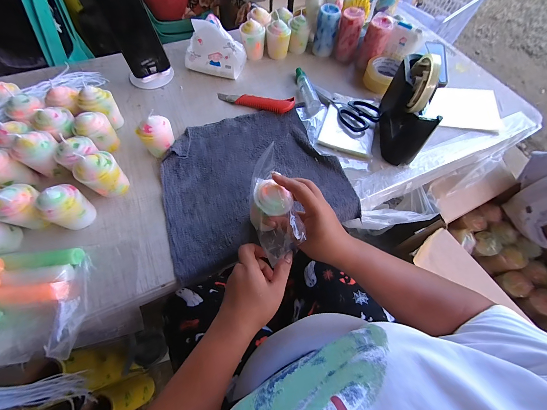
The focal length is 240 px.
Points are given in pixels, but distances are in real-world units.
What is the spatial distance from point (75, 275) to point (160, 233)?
0.122 m

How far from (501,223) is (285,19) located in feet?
2.441

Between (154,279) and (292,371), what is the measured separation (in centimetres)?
23.0

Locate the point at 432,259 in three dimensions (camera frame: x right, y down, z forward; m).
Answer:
(0.311, 0.107, 0.465)

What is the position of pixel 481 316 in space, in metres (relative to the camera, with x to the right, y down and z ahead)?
(0.242, 0.129, 0.275)

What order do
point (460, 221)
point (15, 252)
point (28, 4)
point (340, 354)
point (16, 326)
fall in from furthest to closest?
point (28, 4), point (460, 221), point (15, 252), point (16, 326), point (340, 354)

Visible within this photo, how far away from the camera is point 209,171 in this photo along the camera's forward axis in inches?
16.99

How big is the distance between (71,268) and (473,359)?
479mm

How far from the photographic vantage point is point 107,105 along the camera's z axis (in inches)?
17.00

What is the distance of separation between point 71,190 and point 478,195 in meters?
0.776

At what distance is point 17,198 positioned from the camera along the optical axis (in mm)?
332

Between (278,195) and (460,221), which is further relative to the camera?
(460,221)

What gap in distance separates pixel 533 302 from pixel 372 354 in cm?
61.2

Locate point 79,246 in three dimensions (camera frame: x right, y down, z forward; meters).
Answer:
(-0.286, 0.062, 0.349)

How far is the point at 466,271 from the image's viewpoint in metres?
0.468

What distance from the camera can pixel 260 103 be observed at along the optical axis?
0.506m

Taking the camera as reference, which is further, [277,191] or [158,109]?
[158,109]

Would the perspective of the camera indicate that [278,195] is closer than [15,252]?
Yes

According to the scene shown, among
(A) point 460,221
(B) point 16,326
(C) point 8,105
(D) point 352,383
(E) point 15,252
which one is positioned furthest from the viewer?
(A) point 460,221

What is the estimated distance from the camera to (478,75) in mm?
587

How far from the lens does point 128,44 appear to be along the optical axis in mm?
448

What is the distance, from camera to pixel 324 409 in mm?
190

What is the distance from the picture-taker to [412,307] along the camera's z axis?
29.7cm
